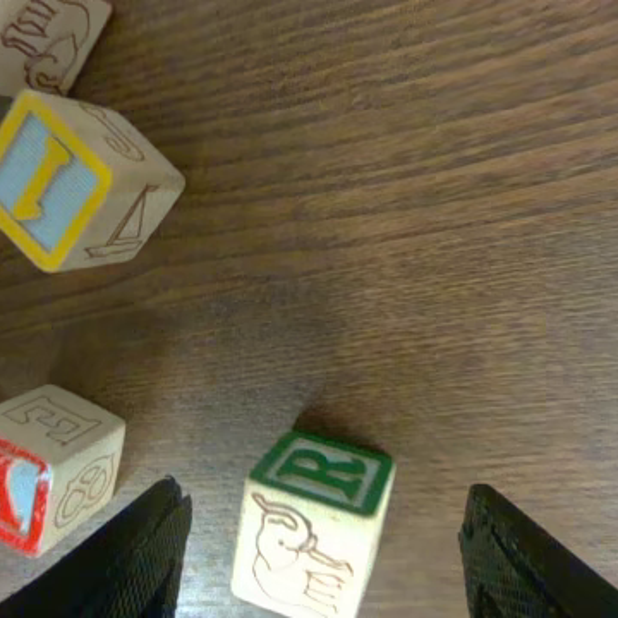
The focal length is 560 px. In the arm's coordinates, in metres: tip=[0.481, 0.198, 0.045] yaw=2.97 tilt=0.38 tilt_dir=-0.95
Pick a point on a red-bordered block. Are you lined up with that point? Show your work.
Red-bordered block: at (0, 474)
Where the gripper would land: (376, 412)
Gap right in the picture ≈ -0.092 m
Gap up in the picture ≈ -0.016 m
Picture right, in the arm's axes = (cos(yaw), sin(yaw)) = (cos(2.97), sin(2.97)) = (-0.985, 0.171)
Picture up, in the arm's axes = (-sin(yaw), cos(yaw)) = (-0.171, -0.985)
Move = gap right · picture right + gap up · picture up = -0.092 · (-0.985, 0.171) + (-0.016) · (-0.171, -0.985) = (0.093, 0.000) m
Goal = tip + move = (0.481, 0.198) + (0.093, 0.000) = (0.574, 0.198) m
Distance to move = √(0.093² + 0.000²) = 0.093 m
Lined up (within 0.02 m)? 0.093 ≥ 0.02, so no
